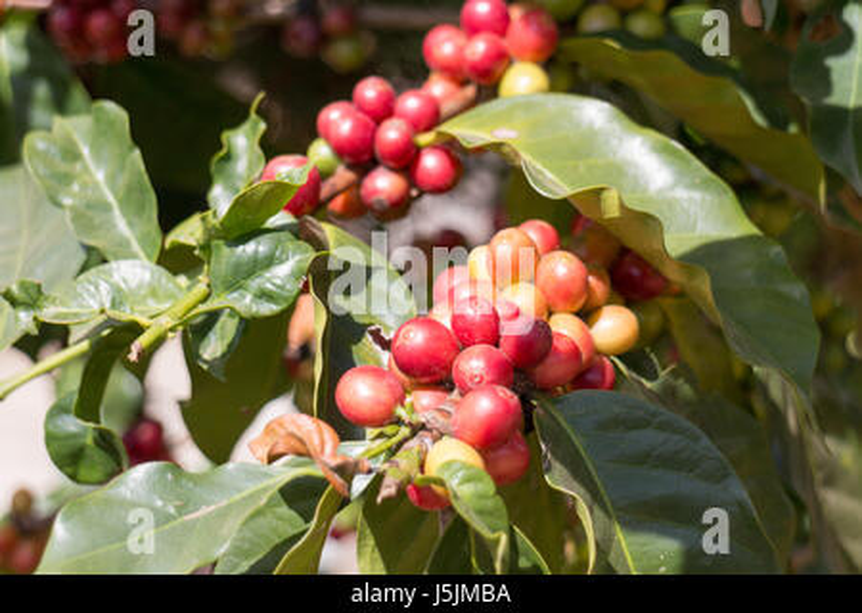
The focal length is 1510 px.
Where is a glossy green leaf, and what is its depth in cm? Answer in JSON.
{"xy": [657, 217], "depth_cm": 36.1}
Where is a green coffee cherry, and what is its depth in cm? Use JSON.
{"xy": [523, 79], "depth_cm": 40.8}
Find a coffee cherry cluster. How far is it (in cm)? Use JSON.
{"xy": [504, 345], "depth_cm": 32.6}
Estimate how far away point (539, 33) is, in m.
0.41
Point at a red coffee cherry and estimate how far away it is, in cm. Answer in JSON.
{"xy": [368, 395], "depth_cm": 31.8}
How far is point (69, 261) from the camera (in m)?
0.40
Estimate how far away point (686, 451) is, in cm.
32.9
